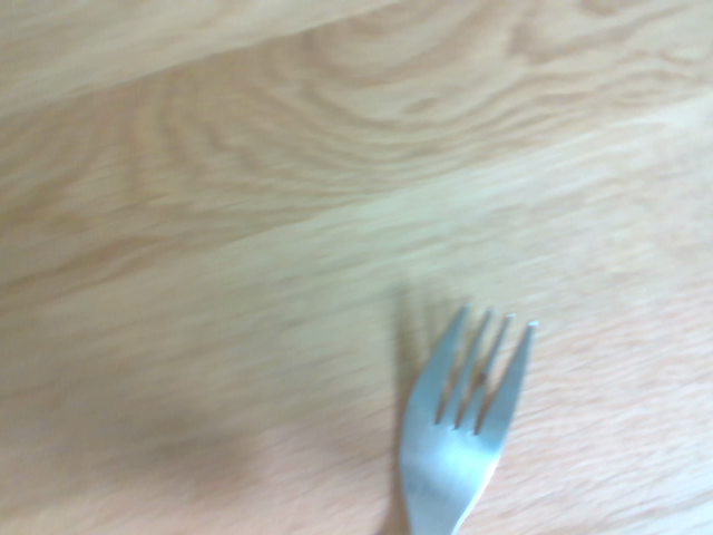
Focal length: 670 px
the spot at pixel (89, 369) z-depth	17.9 cm.
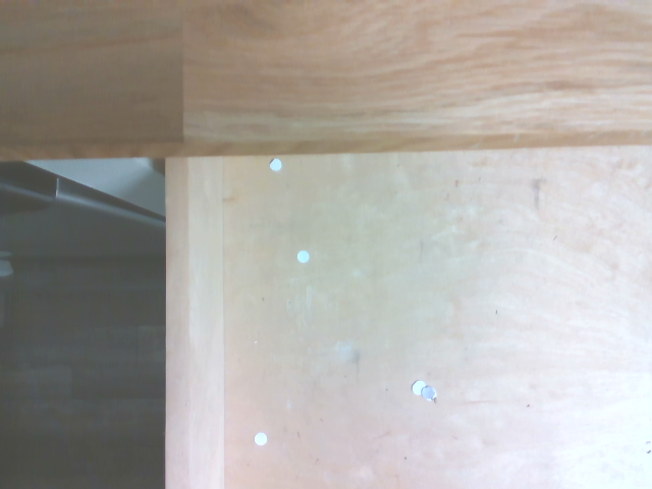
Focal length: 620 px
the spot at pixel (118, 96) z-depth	21.6 cm.
